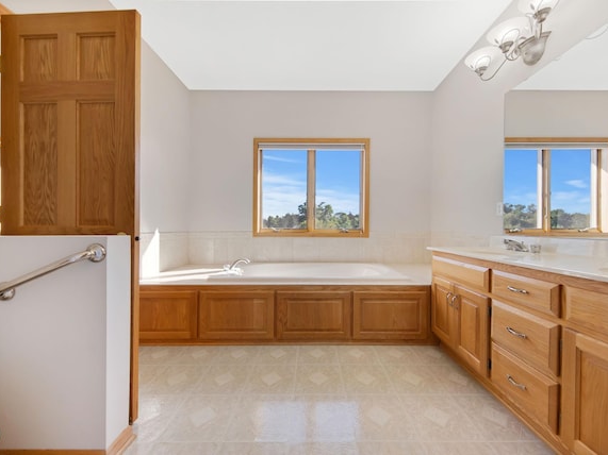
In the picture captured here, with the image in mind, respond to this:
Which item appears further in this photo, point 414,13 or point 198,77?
point 198,77

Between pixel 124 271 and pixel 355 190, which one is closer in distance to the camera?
pixel 124 271

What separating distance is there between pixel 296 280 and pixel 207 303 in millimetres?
753

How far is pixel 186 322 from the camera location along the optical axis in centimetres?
233

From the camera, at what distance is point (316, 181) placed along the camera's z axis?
11.0 feet

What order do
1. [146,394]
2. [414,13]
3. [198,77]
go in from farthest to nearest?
[198,77]
[414,13]
[146,394]

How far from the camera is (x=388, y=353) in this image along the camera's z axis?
7.16ft

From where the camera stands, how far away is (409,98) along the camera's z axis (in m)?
3.23

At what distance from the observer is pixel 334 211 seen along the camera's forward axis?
3354 millimetres

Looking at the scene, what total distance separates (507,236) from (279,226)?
7.36 feet

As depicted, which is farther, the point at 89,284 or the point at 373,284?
the point at 373,284

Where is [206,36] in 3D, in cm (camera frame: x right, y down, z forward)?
(-81, -159, 238)

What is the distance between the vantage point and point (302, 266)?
124 inches

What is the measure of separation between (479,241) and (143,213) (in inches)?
113

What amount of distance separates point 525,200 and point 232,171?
2.78 meters

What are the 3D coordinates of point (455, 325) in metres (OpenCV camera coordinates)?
(1.04, 0.68, 1.90)

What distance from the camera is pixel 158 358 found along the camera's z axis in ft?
7.03

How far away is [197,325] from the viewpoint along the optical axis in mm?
2337

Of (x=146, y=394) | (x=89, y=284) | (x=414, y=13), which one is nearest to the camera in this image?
(x=89, y=284)

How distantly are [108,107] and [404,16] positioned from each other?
206 cm

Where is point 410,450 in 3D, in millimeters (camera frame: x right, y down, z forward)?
(482, 1005, 1256)

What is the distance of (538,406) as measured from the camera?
1.19 metres

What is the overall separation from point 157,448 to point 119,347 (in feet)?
1.65
